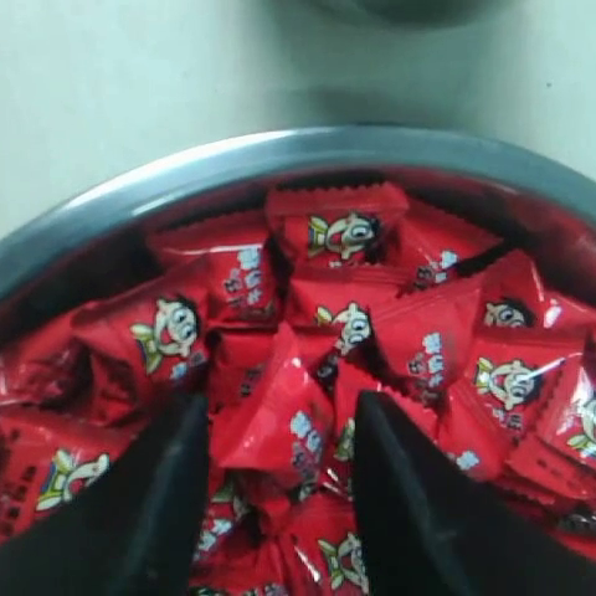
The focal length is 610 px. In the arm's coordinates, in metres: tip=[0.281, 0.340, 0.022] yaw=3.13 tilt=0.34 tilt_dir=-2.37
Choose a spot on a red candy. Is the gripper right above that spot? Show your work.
Red candy: pixel (322, 226)
Going straight down, the gripper lands at: (283, 434)
Error right in the image ≈ 0.010 m
Error up in the image ≈ 0.040 m
Image right, in the arm's axes = (cos(yaw), sin(yaw)) = (cos(3.13), sin(3.13)) = (-1.000, 0.012)
Image up, in the arm's axes = (-sin(yaw), cos(yaw)) = (-0.012, -1.000)
Move = error right · image right + error up · image up = 0.010 · (-1.000, 0.012) + 0.040 · (-0.012, -1.000) = (-0.010, -0.040) m
Goal = tip + move = (0.281, 0.340) + (-0.010, -0.040) = (0.271, 0.300) m
Distance to move = √((-0.010)² + (-0.040)²) = 0.041 m
Lined up (within 0.02 m)? 0.041 ≥ 0.02, so no
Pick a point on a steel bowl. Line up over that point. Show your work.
Steel bowl: pixel (595, 247)
Going straight down, the gripper lands at: (283, 434)
Error right in the image ≈ 0.074 m
Error up in the image ≈ 0.036 m
Image right, in the arm's axes = (cos(yaw), sin(yaw)) = (cos(3.13), sin(3.13)) = (-1.000, 0.012)
Image up, in the arm's axes = (-sin(yaw), cos(yaw)) = (-0.012, -1.000)
Move = error right · image right + error up · image up = 0.074 · (-1.000, 0.012) + 0.036 · (-0.012, -1.000) = (-0.074, -0.035) m
Goal = tip + move = (0.281, 0.340) + (-0.074, -0.035) = (0.207, 0.305) m
Distance to move = √((-0.074)² + (-0.035)²) = 0.082 m
Lined up before the move (within 0.02 m)? 0.082 ≥ 0.02, so no
